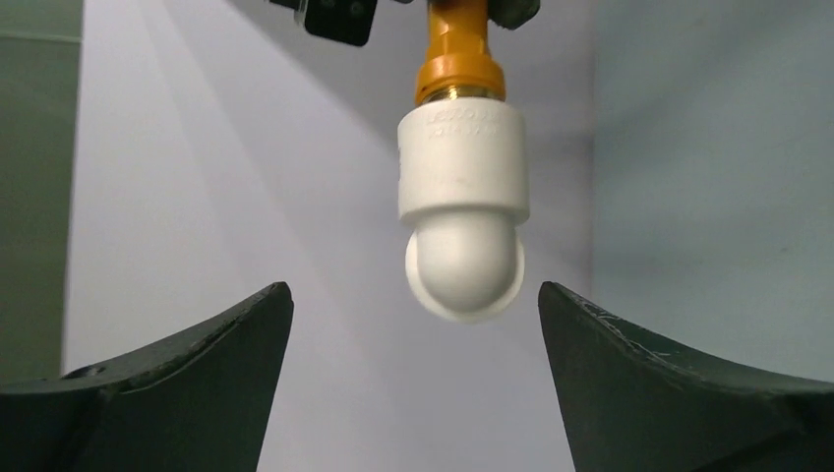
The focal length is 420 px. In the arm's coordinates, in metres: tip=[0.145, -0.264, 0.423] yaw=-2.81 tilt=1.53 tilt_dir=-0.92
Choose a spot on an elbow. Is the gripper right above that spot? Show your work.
Elbow: pixel (462, 197)
Where the gripper would land: right of the image
Offset right in the image: about 0.055 m, ignoring height (the point only appears left of the landing spot because of the viewpoint)
Offset up in the image: about 0.009 m
Image right, in the arm's axes = (cos(yaw), sin(yaw)) = (cos(-2.81), sin(-2.81)) = (-0.946, -0.326)
Image up, in the arm's axes = (-sin(yaw), cos(yaw)) = (0.326, -0.946)
Move = offset right * image right + offset up * image up = 0.055 * (-0.946, -0.326) + 0.009 * (0.326, -0.946) = (-0.049, -0.026) m
Goal = tip + move = (0.145, -0.264) + (-0.049, -0.026) = (0.096, -0.290) m
Distance to move = sqrt((-0.049)^2 + (-0.026)^2) = 0.055 m
Lined up (within 0.02 m)? 0.055 >= 0.02, so no
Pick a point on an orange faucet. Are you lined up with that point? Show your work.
Orange faucet: pixel (458, 69)
Where the gripper would land: right of the image
Offset right in the image: about 0.053 m, ignoring height (the point only appears left of the landing spot because of the viewpoint)
Offset up in the image: about 0.050 m
Image right, in the arm's axes = (cos(yaw), sin(yaw)) = (cos(-2.81), sin(-2.81)) = (-0.946, -0.326)
Image up, in the arm's axes = (-sin(yaw), cos(yaw)) = (0.326, -0.946)
Move = offset right * image right + offset up * image up = 0.053 * (-0.946, -0.326) + 0.050 * (0.326, -0.946) = (-0.034, -0.065) m
Goal = tip + move = (0.145, -0.264) + (-0.034, -0.065) = (0.111, -0.329) m
Distance to move = sqrt((-0.034)^2 + (-0.065)^2) = 0.073 m
Lined up (within 0.02 m)? 0.073 >= 0.02, so no
